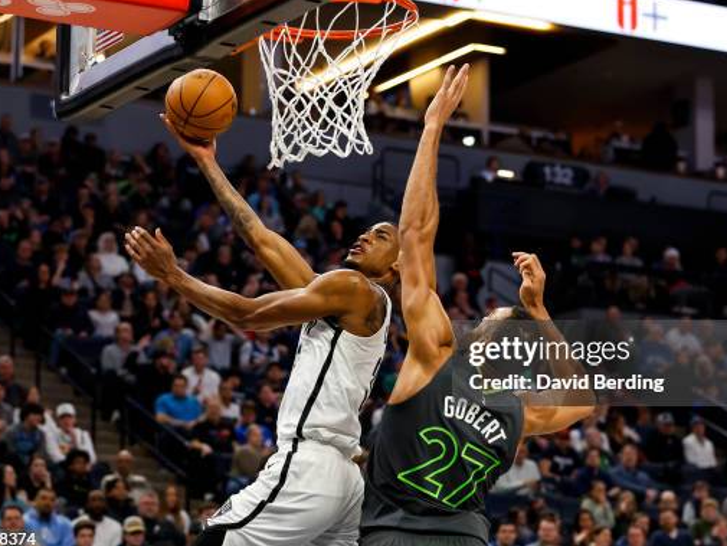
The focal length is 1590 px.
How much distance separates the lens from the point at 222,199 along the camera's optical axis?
20.3 feet

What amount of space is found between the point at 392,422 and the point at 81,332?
9.34 meters

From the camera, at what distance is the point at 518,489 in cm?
1444

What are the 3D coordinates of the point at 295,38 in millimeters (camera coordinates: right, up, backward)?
(-343, 1188, -8051)

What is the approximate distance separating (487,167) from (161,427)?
356 inches

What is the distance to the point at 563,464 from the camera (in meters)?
15.5

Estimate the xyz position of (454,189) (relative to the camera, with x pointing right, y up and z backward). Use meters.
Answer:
(1.21, 1.12, -21.24)

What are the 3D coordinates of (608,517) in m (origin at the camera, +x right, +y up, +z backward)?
(2.20, -2.20, -14.29)

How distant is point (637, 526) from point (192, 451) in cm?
387

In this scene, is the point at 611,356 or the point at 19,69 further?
the point at 19,69

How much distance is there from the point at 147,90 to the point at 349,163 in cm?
1476

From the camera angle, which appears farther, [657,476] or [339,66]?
[657,476]

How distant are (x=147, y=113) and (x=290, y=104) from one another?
12.3m

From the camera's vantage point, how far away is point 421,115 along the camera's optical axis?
22.6 metres

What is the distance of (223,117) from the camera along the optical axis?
6.31 metres

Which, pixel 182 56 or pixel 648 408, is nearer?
pixel 182 56

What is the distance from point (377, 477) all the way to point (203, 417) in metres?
8.02

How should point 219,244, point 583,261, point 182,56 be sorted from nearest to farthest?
1. point 182,56
2. point 219,244
3. point 583,261

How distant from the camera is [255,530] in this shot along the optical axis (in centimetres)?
575

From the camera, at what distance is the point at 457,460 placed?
19.2 feet

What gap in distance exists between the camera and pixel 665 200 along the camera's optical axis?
23126 millimetres

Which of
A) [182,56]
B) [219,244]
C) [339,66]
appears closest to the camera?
[182,56]

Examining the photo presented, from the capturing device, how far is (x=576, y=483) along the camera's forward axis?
49.5 feet
